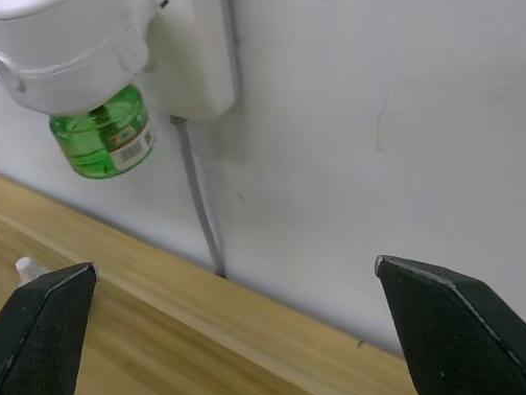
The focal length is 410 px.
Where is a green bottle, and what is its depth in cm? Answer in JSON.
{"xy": [104, 142], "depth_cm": 16.9}
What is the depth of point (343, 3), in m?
0.179
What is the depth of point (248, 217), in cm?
32.9
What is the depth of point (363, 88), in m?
0.200
